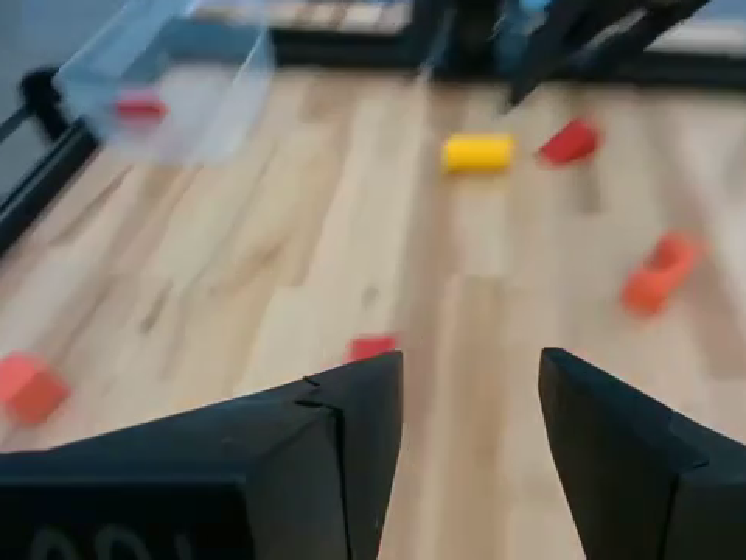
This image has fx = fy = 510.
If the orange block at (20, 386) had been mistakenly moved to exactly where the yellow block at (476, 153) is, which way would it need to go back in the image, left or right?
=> Left
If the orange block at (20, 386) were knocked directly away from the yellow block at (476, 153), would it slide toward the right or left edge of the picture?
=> Left
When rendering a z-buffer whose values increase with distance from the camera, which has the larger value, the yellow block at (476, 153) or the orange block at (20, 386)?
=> The yellow block
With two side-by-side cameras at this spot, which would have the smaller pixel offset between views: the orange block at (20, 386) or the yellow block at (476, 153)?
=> The yellow block
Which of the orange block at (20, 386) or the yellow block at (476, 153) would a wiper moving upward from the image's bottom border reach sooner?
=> The orange block
